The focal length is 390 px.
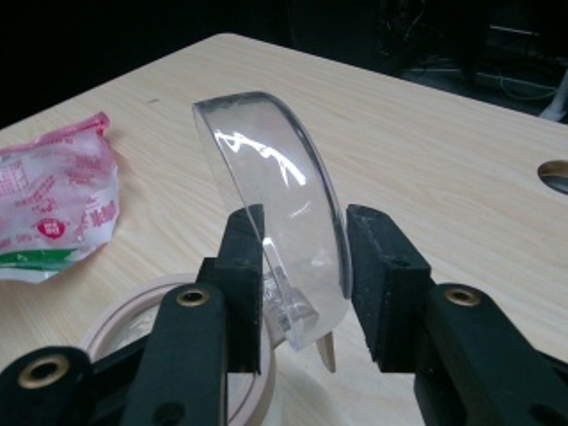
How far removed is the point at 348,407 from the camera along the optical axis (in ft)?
0.71

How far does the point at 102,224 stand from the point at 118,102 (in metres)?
0.25

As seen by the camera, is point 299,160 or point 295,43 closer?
point 299,160

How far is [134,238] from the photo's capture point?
0.32m

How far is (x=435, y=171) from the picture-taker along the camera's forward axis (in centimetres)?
35.4

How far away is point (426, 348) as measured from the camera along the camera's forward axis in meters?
0.07

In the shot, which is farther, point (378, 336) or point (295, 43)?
point (295, 43)

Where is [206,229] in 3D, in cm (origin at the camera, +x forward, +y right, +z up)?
(32.2, -6.5, -1.4)

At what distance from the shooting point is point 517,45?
1826 mm

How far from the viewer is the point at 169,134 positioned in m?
0.43

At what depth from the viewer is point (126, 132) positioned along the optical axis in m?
0.44

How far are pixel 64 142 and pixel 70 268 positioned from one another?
136 mm

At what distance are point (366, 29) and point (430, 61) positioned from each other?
18.13 inches

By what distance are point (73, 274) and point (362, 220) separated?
0.913 feet

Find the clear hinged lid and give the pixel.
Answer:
(279, 213)

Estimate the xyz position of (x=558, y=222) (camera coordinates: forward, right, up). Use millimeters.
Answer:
(302, 211, -7)

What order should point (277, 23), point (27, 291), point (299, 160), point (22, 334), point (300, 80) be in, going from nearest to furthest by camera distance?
point (299, 160) < point (22, 334) < point (27, 291) < point (300, 80) < point (277, 23)

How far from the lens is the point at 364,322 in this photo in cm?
8.8
